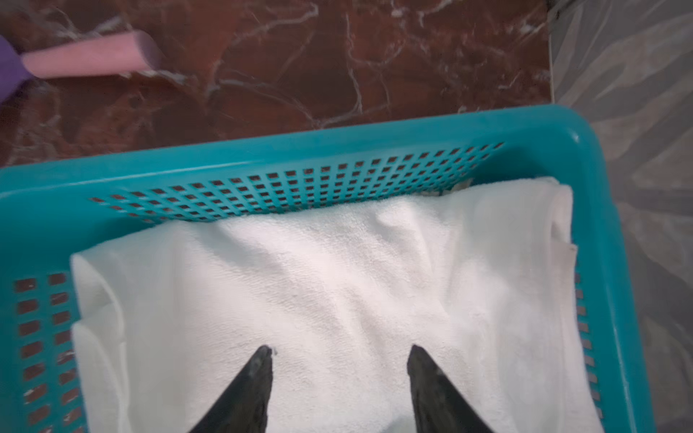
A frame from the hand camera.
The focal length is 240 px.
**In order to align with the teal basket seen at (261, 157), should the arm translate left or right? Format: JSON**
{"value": "left"}

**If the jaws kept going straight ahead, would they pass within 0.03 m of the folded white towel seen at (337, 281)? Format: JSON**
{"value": false}

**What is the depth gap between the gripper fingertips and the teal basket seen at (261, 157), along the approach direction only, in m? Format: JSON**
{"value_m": 0.067}

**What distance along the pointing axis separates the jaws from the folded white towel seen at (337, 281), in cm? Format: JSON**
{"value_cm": 8.9}

